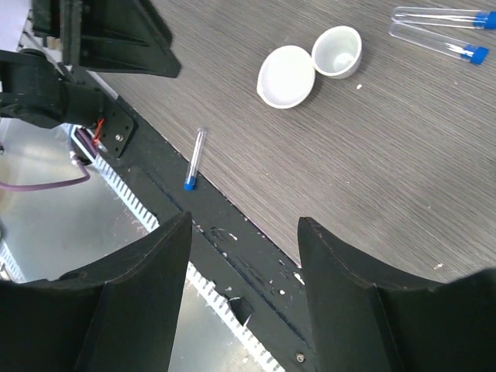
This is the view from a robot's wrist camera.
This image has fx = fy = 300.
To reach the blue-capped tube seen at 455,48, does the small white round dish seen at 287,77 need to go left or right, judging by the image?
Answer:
Right.
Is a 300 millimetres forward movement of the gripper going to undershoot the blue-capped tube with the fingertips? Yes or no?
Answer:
No.
